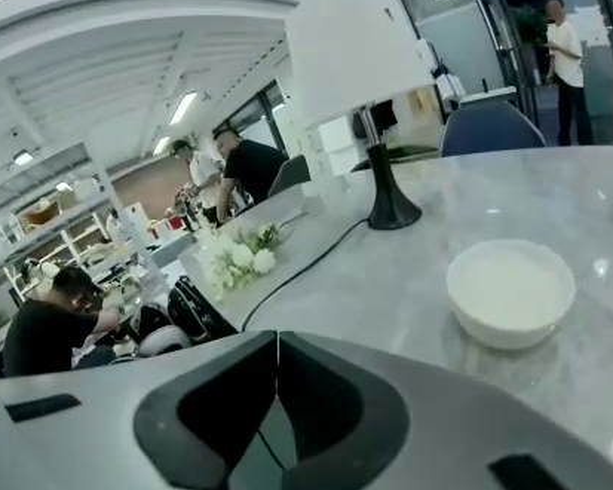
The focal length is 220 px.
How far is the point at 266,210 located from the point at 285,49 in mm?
3820

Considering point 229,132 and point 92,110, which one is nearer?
point 229,132

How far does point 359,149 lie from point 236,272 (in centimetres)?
302.1

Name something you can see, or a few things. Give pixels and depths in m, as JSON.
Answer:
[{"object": "lamp", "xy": [367, 58], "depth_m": 0.223}]

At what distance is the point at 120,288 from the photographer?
1469 millimetres

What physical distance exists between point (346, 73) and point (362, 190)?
0.387 meters

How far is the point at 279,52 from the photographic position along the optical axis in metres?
3.066

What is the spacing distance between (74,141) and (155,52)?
5.843ft

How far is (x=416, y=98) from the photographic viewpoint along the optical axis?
91.43 inches

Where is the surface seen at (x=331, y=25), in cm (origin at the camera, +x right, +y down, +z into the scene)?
(4.2, -28.2, 21.8)

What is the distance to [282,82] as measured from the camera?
338.6cm

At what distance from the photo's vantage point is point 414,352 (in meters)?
0.180

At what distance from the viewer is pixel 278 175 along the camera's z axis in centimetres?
135.6

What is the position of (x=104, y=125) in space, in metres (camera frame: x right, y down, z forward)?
(-3.220, -1.889, 2.468)

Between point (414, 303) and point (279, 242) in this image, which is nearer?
point (414, 303)

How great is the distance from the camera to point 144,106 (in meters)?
2.741

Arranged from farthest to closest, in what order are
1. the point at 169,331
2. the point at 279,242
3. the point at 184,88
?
1. the point at 184,88
2. the point at 169,331
3. the point at 279,242

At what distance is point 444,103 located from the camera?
213.0cm
